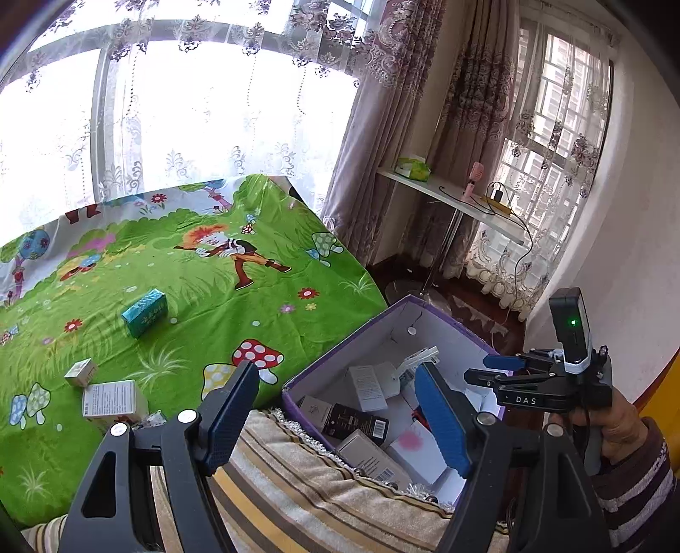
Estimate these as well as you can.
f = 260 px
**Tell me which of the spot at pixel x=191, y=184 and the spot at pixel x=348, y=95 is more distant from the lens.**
The spot at pixel x=348, y=95 is farther.

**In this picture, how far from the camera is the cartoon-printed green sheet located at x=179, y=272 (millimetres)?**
Estimated at 395 mm.

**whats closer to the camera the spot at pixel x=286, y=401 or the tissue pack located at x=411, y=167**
I'd say the spot at pixel x=286, y=401.

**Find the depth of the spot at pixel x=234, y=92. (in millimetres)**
Around 576 mm.

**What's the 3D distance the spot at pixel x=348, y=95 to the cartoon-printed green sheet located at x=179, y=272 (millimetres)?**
1022 mm

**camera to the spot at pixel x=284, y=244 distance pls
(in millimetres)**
The camera is 507 mm from the spot at pixel x=284, y=244.

